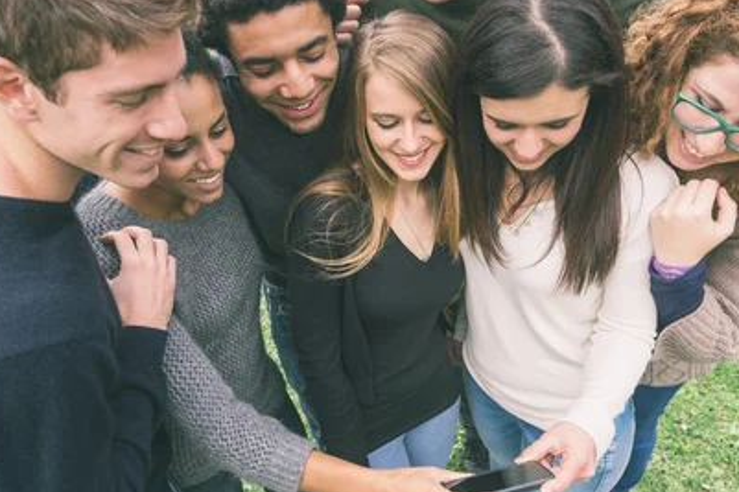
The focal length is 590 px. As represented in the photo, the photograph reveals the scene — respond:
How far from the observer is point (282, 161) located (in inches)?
88.6

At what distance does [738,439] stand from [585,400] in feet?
6.92

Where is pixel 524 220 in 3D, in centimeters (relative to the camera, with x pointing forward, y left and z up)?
(203, -53, 9)

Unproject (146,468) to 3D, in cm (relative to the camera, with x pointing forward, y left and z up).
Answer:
(160, 58, -58)

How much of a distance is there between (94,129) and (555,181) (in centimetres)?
142

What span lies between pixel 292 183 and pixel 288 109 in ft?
0.92

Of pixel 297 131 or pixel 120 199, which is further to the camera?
pixel 297 131

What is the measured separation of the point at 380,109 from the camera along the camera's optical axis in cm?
204

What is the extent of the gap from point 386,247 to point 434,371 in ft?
2.17

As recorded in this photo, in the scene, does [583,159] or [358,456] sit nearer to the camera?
[583,159]

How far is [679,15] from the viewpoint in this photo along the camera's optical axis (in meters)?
1.82

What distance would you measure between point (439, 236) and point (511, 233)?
267 millimetres

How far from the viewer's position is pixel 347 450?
232 centimetres

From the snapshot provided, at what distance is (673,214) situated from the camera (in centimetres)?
180

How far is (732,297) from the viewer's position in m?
2.02

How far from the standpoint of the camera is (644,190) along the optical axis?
1.91 m

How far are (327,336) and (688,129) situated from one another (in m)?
1.36

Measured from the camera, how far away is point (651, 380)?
2326 millimetres

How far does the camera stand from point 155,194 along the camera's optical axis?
1927 millimetres

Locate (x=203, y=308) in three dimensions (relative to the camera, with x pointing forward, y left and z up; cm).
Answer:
(202, 56, -21)
